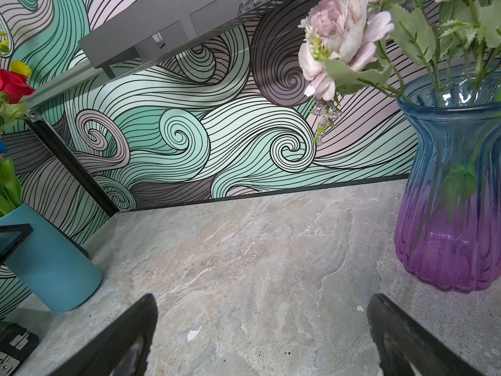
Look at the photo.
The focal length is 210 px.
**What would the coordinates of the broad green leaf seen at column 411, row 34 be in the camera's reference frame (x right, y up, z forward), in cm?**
14.6, 13.5, 20.2

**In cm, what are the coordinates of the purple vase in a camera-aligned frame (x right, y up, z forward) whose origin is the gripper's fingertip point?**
20.3, 1.1, 12.8

